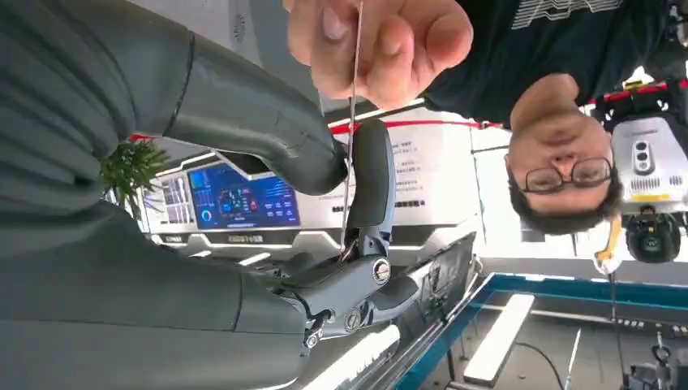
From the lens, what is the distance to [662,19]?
0.65m

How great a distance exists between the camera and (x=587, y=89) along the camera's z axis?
708 mm

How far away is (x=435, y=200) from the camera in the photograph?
5.06m

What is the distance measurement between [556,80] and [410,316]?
234.5 centimetres

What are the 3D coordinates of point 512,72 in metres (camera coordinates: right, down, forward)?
(0.329, -0.245, 0.684)

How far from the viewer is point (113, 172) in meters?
2.43

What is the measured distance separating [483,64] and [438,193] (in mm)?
4490

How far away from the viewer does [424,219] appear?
5194mm

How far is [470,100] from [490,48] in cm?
10.2

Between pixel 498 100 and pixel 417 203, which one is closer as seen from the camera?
pixel 498 100

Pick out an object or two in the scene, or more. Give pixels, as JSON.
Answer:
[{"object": "card", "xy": [350, 146]}]

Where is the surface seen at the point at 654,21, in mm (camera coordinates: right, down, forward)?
(578, -328, 650)

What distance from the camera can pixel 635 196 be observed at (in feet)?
4.56

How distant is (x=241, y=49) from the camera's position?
1.27 m

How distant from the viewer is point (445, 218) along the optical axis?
5.02m

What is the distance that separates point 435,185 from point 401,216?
2.400ft
